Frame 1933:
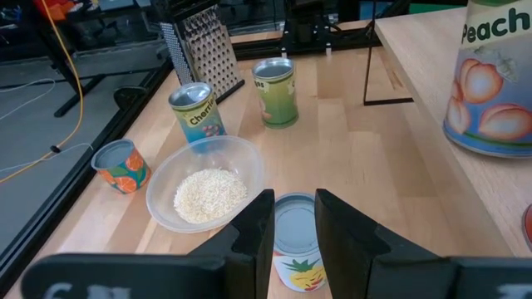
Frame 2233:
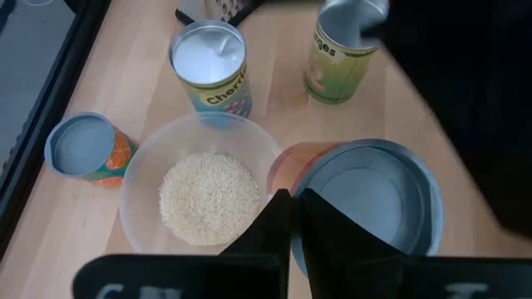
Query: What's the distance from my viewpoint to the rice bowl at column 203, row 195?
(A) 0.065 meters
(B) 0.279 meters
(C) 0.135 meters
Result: (B)
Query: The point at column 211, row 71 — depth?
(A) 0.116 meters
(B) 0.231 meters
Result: (B)
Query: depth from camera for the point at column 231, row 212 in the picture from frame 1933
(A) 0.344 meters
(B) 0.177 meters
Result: (A)
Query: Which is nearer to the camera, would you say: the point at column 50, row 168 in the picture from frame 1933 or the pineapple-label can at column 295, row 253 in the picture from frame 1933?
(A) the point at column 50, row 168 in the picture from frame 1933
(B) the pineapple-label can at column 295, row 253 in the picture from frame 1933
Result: (B)
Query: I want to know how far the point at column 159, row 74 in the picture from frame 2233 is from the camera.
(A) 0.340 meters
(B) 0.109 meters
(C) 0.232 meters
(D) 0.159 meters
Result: (A)
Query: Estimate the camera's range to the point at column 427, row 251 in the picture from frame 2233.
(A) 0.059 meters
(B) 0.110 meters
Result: (B)
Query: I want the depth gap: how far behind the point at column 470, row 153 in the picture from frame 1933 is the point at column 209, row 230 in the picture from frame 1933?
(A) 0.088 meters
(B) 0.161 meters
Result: (B)
